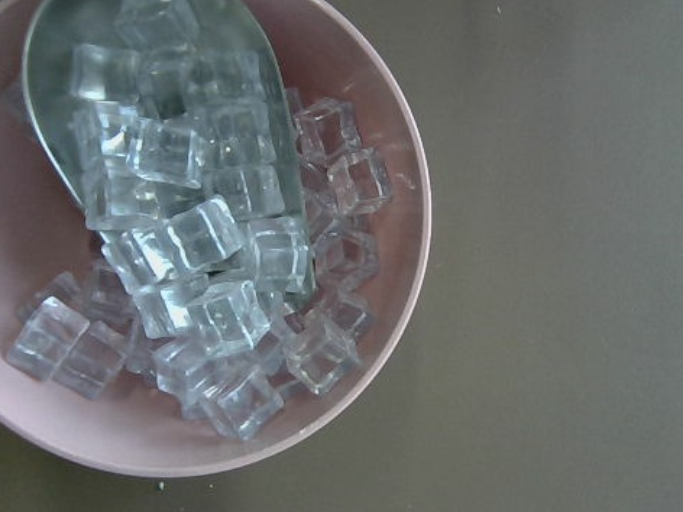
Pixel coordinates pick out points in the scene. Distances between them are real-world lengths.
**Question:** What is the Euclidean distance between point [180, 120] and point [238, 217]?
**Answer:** 4.5 centimetres.

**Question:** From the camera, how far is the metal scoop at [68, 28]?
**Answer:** 26.1 centimetres.

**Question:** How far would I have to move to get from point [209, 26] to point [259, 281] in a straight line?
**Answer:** 10.1 centimetres.

